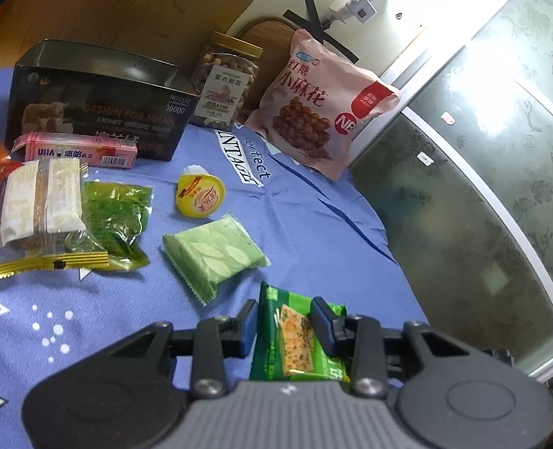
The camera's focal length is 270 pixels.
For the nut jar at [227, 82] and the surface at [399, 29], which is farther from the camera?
The surface at [399, 29].
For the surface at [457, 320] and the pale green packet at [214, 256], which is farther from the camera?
The surface at [457, 320].
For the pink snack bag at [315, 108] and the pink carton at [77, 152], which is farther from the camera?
The pink snack bag.
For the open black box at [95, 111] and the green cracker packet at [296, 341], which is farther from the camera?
The open black box.
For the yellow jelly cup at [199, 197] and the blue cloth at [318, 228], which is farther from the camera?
The blue cloth.
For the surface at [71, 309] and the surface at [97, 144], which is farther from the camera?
The surface at [97, 144].
